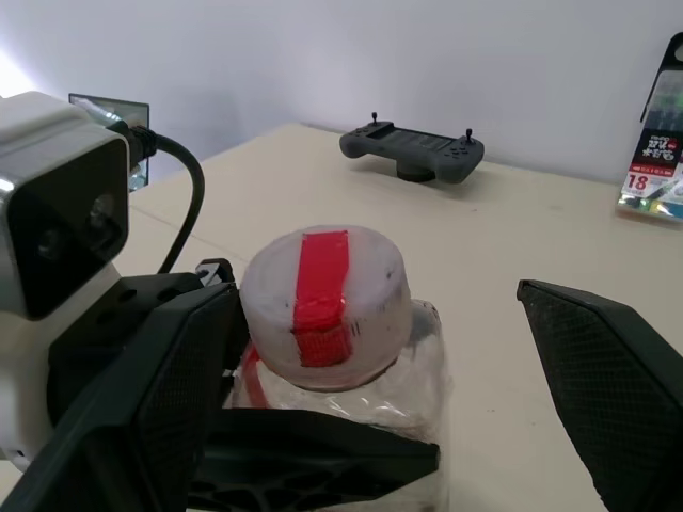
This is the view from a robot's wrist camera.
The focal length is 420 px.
the surface at <652, 201> or the surface at <176, 379> in front	The surface at <176, 379>
the surface at <288, 357> distance to camera	9.2 cm
estimated depth of the surface at <222, 317>	8.4 cm
